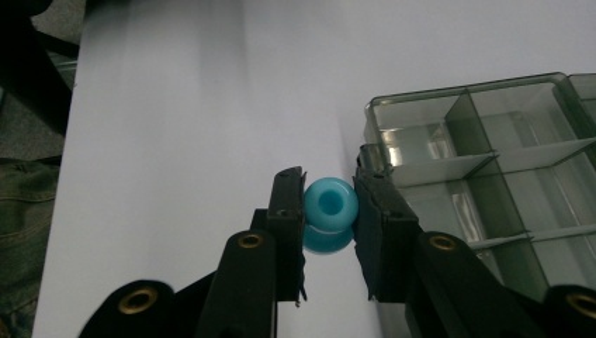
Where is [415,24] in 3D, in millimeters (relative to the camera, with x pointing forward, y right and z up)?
(274, 106, 130)

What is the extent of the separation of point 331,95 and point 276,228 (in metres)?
0.199

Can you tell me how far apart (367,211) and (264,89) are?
201 mm

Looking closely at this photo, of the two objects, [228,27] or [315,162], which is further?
[228,27]

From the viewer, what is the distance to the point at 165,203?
22.4cm

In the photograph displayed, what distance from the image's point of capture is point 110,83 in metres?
0.269

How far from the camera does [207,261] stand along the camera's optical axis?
20.7 cm

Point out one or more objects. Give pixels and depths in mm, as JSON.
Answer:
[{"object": "blue bead", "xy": [331, 204], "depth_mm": 82}]

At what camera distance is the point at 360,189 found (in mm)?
85

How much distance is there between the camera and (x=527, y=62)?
251mm

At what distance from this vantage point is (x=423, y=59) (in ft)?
0.850

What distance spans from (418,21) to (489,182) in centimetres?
16.7

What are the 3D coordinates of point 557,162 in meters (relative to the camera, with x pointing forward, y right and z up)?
(0.209, 0.179, 0.004)

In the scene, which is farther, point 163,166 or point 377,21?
point 377,21

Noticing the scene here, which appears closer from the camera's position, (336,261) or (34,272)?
(336,261)

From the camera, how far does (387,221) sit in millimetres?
68

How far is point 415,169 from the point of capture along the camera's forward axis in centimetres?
18.5

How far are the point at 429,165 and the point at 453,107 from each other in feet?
0.195
